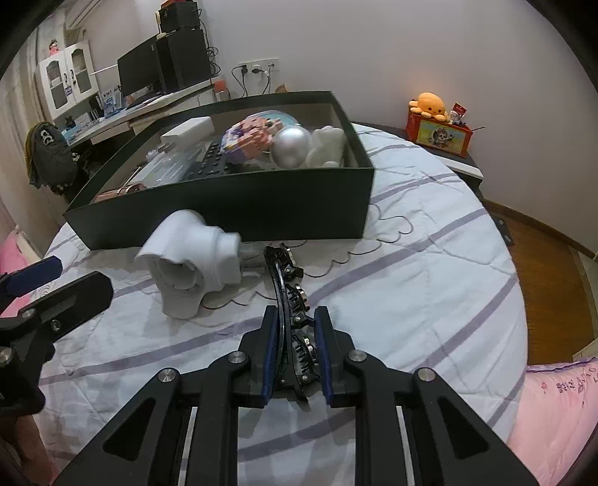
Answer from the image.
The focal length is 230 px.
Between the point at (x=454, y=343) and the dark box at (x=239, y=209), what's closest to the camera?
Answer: The point at (x=454, y=343), it seems.
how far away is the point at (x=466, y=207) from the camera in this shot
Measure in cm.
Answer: It's 17.2 cm away.
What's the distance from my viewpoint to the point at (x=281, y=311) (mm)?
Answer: Close to 117 mm.
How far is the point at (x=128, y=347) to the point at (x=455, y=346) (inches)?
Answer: Roughly 7.9 in in a straight line.
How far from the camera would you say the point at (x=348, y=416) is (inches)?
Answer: Its depth is about 3.4 in.
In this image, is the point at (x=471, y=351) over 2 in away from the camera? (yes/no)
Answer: yes
